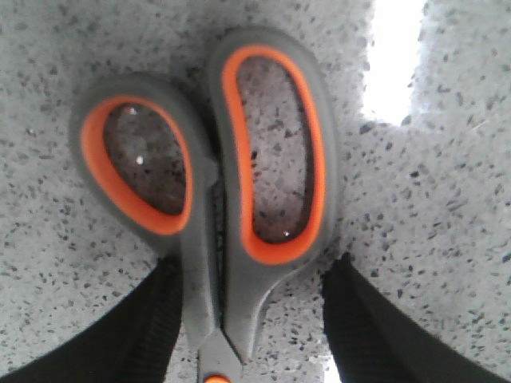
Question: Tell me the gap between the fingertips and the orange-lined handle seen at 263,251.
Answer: 1.1 centimeters

